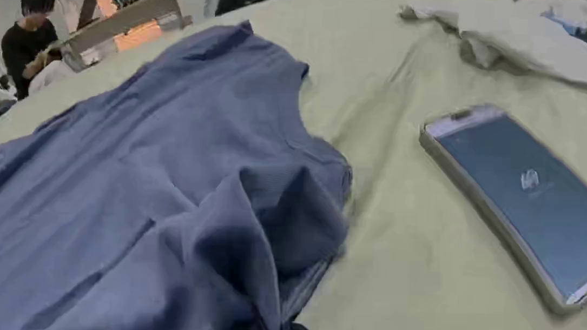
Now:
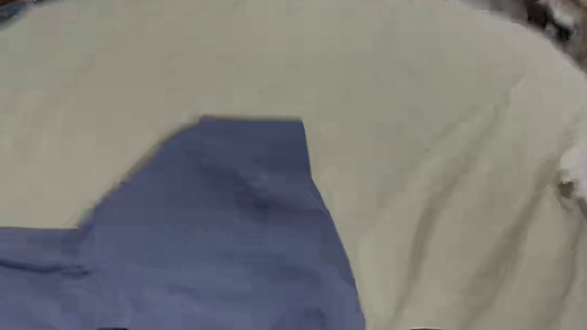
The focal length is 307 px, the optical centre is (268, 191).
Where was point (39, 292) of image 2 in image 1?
[87, 139]
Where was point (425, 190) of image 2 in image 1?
[304, 36]
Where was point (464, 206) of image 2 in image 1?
[329, 32]
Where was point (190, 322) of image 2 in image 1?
[182, 97]
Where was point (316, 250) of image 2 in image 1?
[243, 60]
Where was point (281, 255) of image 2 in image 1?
[225, 68]
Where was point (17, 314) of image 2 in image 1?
[70, 156]
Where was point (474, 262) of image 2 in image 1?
[339, 41]
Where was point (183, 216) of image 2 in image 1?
[172, 82]
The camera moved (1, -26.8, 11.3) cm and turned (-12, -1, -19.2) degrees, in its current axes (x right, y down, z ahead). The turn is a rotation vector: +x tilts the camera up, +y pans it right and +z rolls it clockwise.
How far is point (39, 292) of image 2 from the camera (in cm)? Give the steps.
Same point in image 1: (87, 139)
Lens distortion: too large to triangulate
Estimated depth ≈ 18.5 cm
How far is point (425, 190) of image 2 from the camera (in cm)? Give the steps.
Same point in image 1: (304, 36)
Lens distortion: too large to triangulate
Estimated depth ≈ 23.7 cm
